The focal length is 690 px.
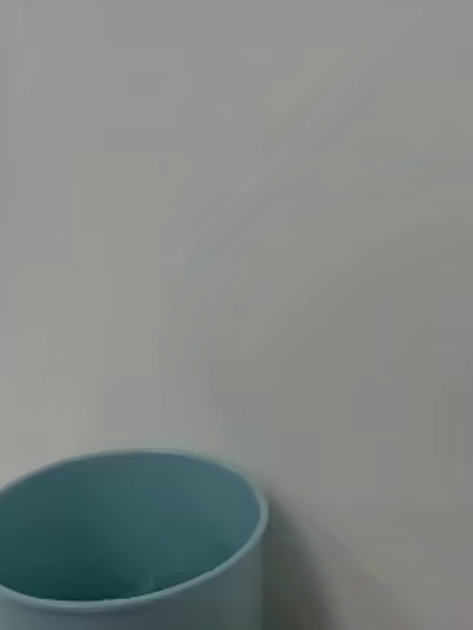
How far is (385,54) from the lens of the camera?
301 mm

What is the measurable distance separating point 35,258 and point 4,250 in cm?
5.8

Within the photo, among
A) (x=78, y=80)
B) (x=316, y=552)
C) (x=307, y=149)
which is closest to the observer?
(x=307, y=149)

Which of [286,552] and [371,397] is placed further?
[286,552]

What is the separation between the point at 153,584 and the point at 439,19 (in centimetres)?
37.7

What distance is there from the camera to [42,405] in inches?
24.73

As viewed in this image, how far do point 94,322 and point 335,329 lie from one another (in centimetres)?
23.7

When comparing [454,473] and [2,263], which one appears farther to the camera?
[2,263]

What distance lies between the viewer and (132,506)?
17.39 inches

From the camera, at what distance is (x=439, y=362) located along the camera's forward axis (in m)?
0.310

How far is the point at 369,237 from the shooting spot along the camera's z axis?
0.324 metres

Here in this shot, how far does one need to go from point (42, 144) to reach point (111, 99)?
0.100 m

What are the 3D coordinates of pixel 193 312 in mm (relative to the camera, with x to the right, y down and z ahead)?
(-27, -1, 432)

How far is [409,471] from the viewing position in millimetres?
333

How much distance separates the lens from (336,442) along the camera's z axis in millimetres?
365

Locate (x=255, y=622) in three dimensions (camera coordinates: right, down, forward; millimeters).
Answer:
(10, 163, 348)

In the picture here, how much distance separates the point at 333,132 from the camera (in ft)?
1.077

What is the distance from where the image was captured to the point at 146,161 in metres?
0.437

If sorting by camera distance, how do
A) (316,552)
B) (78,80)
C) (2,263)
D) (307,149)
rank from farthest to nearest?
1. (2,263)
2. (78,80)
3. (316,552)
4. (307,149)

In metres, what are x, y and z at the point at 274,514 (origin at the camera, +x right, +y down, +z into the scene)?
(0.024, 0.124, 0.414)

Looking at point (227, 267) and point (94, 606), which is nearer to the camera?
point (94, 606)

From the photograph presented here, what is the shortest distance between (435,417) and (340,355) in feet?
0.195

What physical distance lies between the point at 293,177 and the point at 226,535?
0.712 feet
